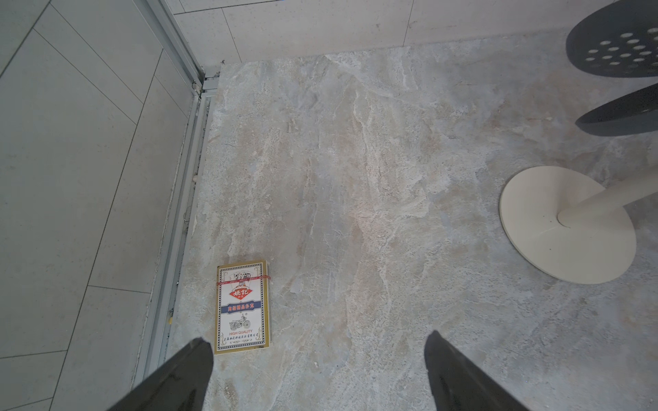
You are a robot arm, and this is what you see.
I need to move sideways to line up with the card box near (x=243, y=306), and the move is 84 mm to the left.
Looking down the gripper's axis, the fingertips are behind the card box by 121 mm.
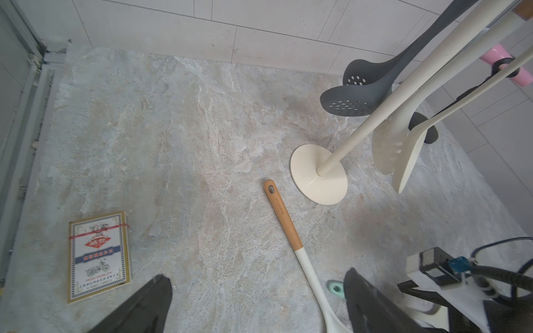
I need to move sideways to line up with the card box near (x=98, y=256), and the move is 194 mm to the left.
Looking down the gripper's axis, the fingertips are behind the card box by 97 mm.
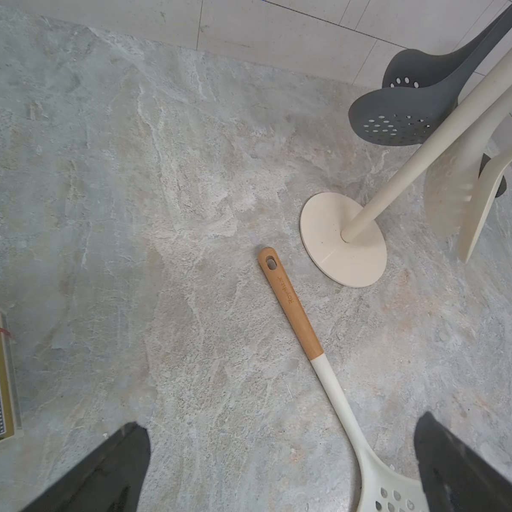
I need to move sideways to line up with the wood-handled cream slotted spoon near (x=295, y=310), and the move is 12 mm to the right.
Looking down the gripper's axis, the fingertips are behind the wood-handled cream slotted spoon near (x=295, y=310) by 188 mm.
